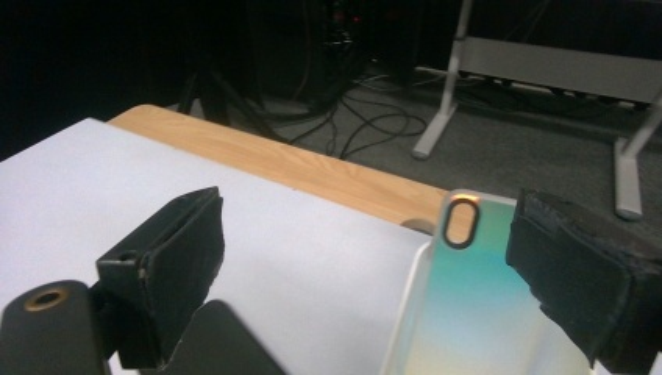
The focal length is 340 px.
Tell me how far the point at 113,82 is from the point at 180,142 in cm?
95.1

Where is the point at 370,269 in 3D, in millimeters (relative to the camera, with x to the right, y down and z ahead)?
(38, 79, 321)

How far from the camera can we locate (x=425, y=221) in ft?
1.28

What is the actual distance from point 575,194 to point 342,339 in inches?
53.80

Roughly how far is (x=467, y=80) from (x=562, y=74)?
641 millimetres

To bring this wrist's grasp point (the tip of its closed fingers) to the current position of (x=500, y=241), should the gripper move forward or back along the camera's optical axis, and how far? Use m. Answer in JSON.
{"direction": "forward", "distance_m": 0.091}

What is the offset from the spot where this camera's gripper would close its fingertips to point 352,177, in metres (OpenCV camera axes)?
(0.020, -0.019, 0.339)

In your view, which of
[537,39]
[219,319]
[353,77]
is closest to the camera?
[219,319]

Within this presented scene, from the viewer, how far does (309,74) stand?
5.118 feet

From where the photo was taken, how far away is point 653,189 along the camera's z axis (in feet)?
4.19

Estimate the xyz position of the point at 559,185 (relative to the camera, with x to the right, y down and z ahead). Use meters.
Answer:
(0.897, -0.005, 1.318)

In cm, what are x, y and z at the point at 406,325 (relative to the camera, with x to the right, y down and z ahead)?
(4.7, 8.6, 21.0)

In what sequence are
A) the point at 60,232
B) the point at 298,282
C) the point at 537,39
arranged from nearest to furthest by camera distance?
the point at 298,282 → the point at 60,232 → the point at 537,39

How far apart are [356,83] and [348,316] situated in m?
1.84

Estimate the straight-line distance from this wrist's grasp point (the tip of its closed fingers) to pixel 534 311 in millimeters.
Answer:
168

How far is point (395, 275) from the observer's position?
31.5cm

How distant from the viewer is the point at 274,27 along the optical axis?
1393 millimetres

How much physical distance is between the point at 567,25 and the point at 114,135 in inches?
66.33

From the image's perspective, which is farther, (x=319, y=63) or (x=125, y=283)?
(x=319, y=63)

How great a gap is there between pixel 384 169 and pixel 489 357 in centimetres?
122.4

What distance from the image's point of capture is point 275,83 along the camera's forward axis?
5.190 ft

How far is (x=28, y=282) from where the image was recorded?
0.32 m

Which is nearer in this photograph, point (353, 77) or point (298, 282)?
point (298, 282)

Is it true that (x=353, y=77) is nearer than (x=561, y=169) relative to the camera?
No

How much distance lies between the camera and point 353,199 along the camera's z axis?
1.382 ft

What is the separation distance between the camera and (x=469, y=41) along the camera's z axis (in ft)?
4.59

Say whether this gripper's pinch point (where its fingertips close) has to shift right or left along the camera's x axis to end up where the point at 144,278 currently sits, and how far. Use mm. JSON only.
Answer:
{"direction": "left", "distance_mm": 42}
